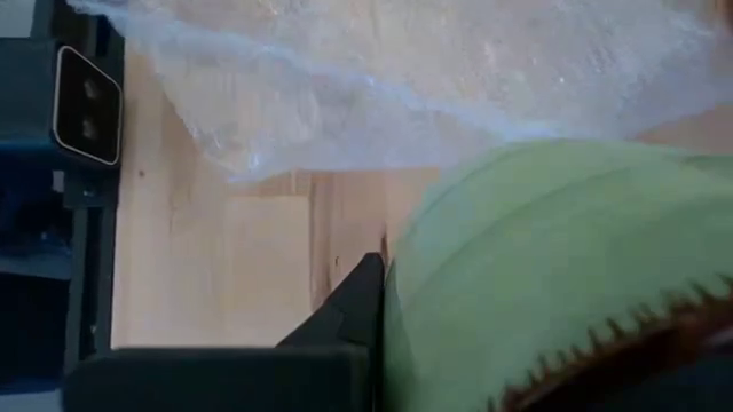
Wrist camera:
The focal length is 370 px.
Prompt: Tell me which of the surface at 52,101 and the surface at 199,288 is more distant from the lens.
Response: The surface at 199,288

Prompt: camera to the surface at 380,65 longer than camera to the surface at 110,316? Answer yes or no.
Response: Yes

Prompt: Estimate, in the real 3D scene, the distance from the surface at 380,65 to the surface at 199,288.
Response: 6.4 inches

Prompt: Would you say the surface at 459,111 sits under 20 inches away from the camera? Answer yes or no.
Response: Yes

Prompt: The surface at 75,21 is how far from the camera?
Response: 7.5 inches

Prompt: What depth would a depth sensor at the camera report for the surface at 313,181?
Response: 8.1 inches

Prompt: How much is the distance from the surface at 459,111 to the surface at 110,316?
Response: 8.6 inches

